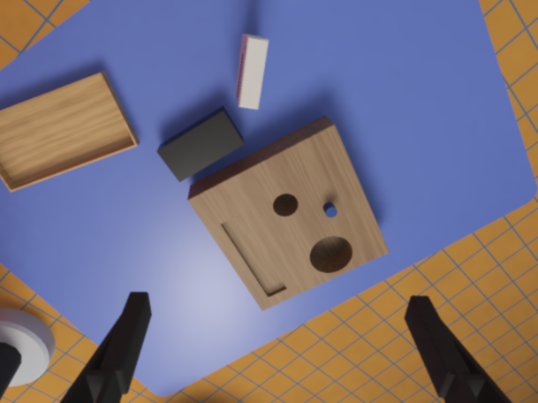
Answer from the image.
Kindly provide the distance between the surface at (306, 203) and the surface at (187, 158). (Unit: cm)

around 11 centimetres

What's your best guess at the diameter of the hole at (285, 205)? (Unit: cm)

around 2 centimetres

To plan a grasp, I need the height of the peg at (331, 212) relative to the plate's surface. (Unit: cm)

around 1 centimetre

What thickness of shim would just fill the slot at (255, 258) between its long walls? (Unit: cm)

around 2 centimetres

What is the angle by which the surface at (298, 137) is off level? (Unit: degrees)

around 89 degrees

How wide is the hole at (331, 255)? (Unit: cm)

around 4 centimetres

